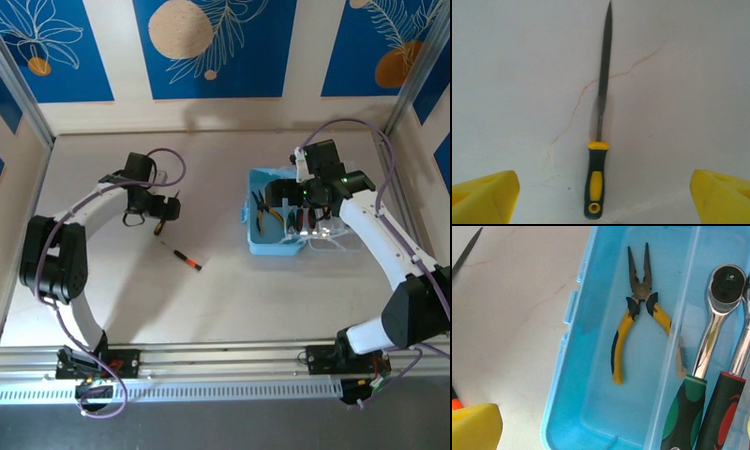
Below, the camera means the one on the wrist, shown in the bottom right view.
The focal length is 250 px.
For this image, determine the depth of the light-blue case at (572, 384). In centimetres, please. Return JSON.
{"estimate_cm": 25.6}
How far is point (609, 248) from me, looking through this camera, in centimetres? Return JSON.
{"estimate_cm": 26.4}
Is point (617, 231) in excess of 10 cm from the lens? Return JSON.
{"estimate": true}
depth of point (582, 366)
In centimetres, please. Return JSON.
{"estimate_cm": 26.8}
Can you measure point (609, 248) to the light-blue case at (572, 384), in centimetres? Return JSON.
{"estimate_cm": 14.8}
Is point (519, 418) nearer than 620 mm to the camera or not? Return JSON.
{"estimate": true}
